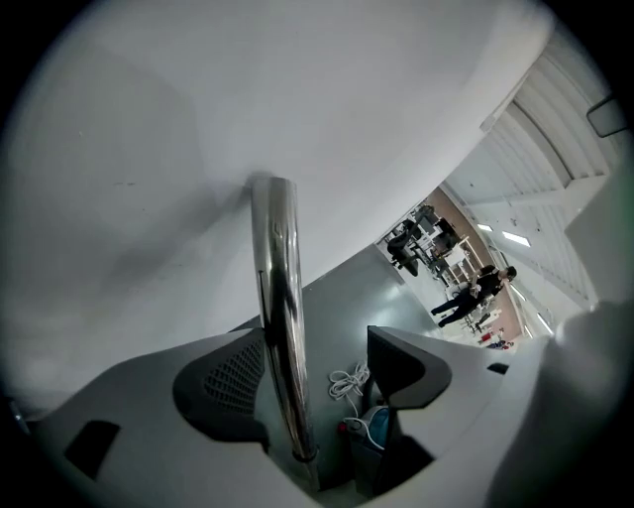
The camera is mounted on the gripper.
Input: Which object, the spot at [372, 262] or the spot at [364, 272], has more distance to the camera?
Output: the spot at [372, 262]
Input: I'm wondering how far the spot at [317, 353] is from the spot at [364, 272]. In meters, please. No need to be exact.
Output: about 0.8 meters
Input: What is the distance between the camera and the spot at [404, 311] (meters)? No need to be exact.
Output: about 1.3 meters
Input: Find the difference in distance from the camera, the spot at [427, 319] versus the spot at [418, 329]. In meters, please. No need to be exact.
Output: about 0.3 meters
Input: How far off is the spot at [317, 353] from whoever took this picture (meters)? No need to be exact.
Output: about 0.6 meters
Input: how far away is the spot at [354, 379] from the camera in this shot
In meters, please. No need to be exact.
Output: about 0.6 meters
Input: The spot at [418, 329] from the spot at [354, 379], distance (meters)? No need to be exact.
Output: about 1.1 meters
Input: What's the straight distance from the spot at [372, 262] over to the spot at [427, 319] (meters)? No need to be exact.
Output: about 1.1 meters
